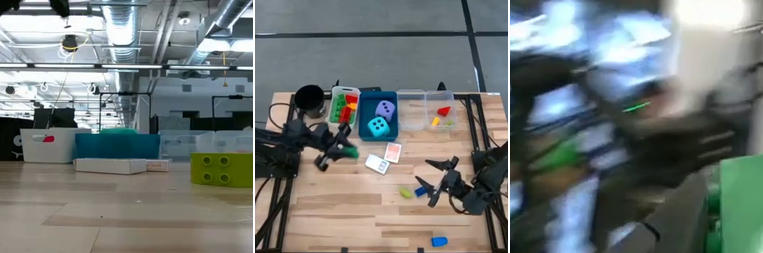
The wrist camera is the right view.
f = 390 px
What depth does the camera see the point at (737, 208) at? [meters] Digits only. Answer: 0.1
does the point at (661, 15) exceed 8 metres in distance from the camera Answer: No
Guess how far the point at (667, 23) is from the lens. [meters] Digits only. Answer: 3.5
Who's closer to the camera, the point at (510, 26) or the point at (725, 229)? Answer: point at (725, 229)
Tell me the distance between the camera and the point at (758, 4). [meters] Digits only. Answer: 3.5
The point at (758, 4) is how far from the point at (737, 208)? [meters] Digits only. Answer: 3.8
